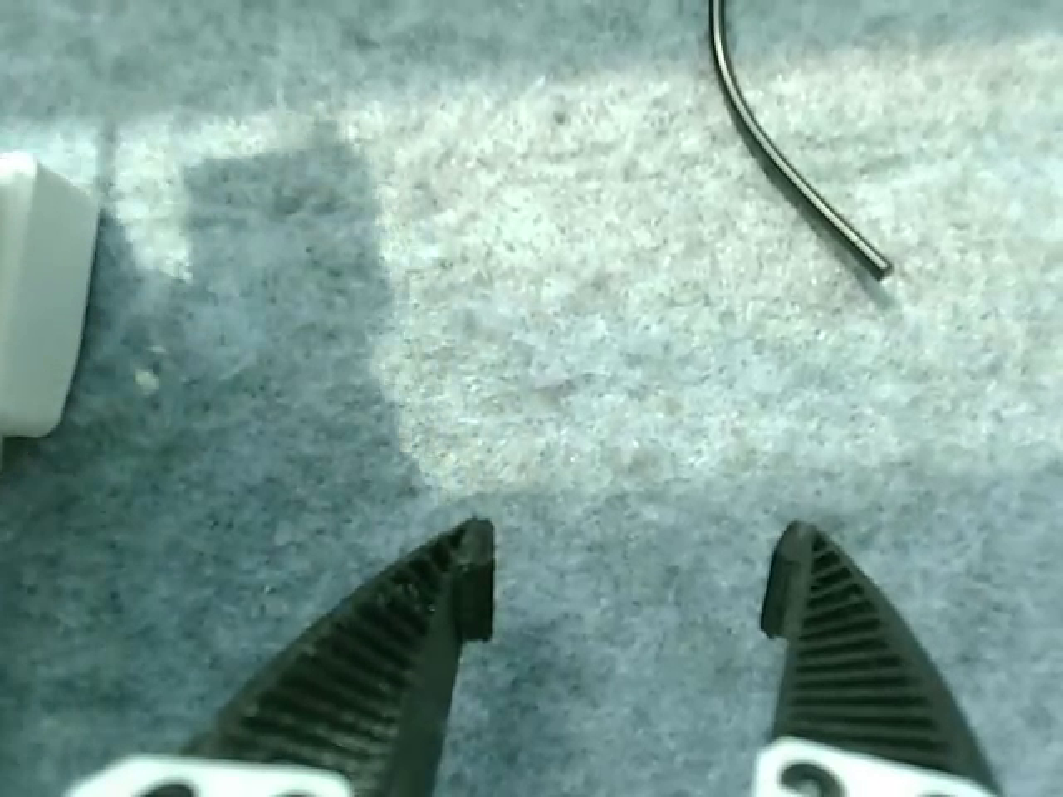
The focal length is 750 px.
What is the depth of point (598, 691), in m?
0.133
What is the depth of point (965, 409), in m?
0.139
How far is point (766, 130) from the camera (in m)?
0.149
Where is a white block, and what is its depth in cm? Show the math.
Pixel: (35, 316)
Opposite edges: (49, 170), (49, 432)
Span in the image = 432 − 170 = 262 px
Physical span ≈ 4.9 cm
Distance from the camera = focal length × physical span ÷ span in the image = 750 × 4.9 ÷ 262 = 14.0 cm
